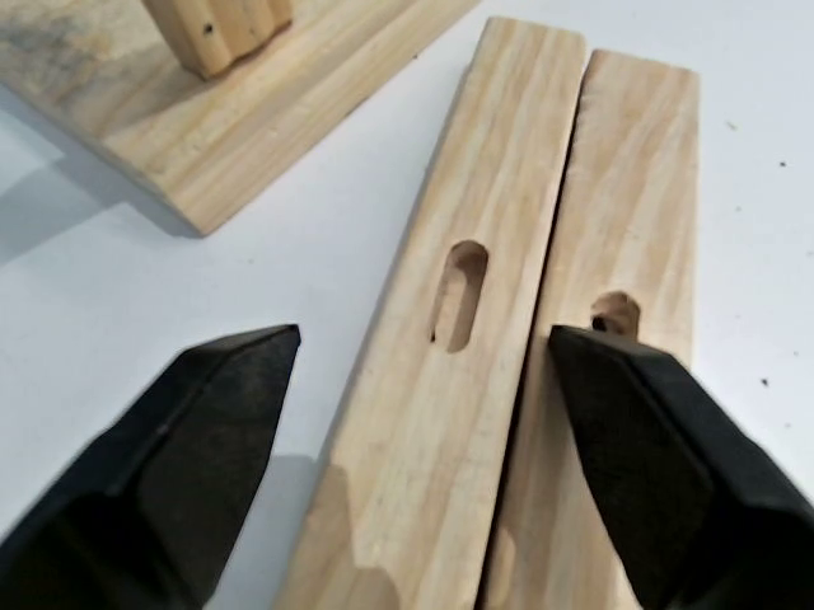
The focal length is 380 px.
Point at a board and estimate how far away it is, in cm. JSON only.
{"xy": [394, 536], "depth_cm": 7.9}
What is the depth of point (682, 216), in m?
0.108
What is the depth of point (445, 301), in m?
0.103
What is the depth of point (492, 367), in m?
0.091
